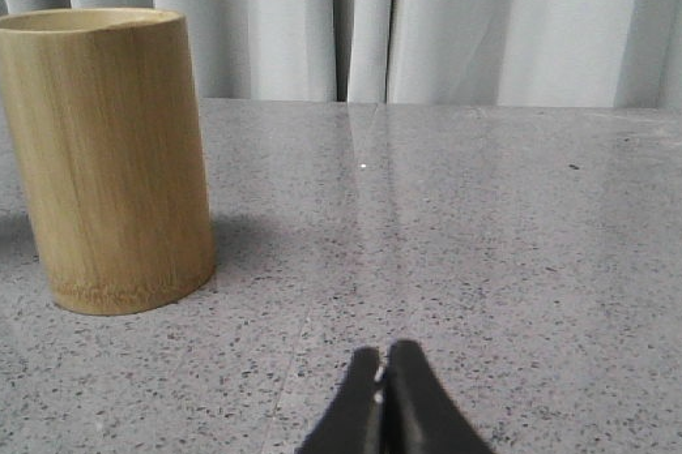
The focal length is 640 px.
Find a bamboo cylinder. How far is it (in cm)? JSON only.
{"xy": [94, 81], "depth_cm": 25.4}
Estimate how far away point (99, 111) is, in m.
0.258
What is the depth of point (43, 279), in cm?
32.8
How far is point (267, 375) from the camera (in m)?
0.260
